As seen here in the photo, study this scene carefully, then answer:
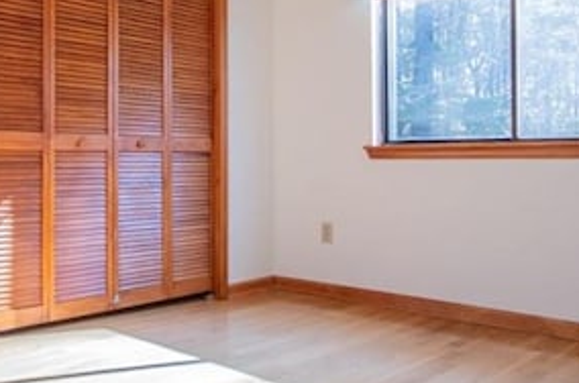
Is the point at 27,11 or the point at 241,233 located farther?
the point at 241,233

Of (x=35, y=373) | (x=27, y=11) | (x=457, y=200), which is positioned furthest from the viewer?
(x=457, y=200)

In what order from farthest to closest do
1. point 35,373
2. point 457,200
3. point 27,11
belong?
1. point 457,200
2. point 27,11
3. point 35,373

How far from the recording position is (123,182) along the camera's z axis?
10.8 ft

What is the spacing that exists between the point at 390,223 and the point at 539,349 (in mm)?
983

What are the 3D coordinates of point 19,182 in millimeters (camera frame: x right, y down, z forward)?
(-1226, -39, 2812)

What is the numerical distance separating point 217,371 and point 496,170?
5.64 feet

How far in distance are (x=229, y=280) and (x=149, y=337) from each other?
0.99 metres

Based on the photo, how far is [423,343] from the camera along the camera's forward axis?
119 inches

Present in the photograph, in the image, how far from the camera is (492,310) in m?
3.38

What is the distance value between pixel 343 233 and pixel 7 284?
190 cm

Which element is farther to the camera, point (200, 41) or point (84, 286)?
point (200, 41)

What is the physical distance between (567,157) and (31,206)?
243 cm

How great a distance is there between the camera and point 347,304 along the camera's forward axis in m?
3.76

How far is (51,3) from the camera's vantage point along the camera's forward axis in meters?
2.88

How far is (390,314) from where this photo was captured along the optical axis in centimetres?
355

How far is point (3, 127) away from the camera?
2.73 m

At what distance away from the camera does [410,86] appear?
3661 millimetres

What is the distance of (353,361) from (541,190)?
1.25m

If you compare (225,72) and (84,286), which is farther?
(225,72)

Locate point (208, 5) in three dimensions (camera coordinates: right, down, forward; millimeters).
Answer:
(-477, -1096, 3750)

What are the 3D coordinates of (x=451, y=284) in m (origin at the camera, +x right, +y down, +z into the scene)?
(0.79, 0.46, 3.50)

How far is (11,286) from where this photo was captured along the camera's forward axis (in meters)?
2.79
